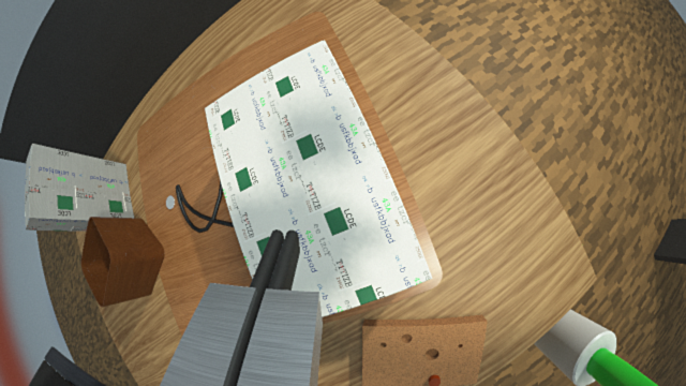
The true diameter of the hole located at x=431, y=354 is 1.6 centimetres.
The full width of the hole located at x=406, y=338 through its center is 1.2 centimetres.
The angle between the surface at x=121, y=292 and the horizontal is 90 degrees.
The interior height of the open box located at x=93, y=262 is 10.3 centimetres.
